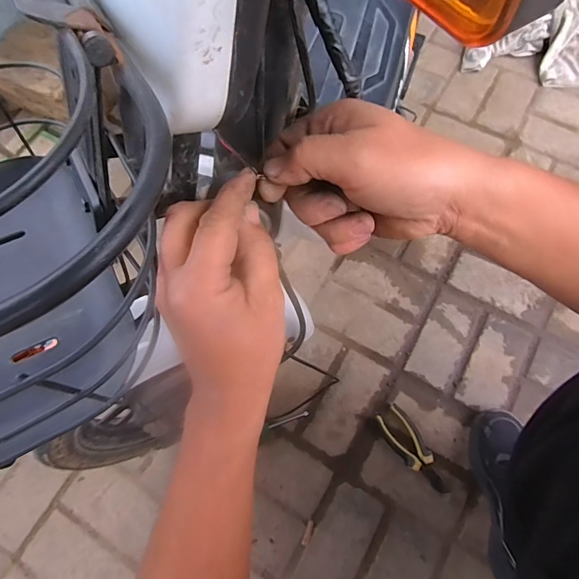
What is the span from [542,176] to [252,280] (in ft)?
0.57

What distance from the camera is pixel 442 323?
746 millimetres

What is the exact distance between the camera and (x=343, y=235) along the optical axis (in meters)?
0.23

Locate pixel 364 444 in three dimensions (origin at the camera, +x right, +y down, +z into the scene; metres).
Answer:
(0.131, 0.268, 0.684)

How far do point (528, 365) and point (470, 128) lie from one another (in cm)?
53.3

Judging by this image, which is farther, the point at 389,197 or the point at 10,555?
the point at 10,555

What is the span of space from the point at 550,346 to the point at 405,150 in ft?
2.28

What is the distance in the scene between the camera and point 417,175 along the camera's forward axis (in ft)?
0.64

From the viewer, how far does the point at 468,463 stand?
66.5 cm

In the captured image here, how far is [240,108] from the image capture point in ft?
0.63

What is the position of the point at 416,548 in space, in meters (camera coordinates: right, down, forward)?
(0.203, 0.414, 0.630)

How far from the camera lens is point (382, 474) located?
66.8 centimetres

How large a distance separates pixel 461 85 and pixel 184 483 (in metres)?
1.02

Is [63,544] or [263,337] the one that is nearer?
[263,337]

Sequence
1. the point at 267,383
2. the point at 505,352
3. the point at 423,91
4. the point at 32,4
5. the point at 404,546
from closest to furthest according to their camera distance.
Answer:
the point at 32,4 < the point at 267,383 < the point at 404,546 < the point at 505,352 < the point at 423,91

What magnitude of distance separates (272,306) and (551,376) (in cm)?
69.9

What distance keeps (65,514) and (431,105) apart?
1096 millimetres

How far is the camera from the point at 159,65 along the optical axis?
17.0cm

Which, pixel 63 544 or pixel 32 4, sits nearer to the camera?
pixel 32 4

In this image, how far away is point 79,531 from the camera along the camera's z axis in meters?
0.68

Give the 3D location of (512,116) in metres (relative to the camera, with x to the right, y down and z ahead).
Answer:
(0.512, -0.398, 0.884)

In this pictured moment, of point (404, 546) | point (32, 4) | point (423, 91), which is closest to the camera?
point (32, 4)

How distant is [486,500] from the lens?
64.5cm
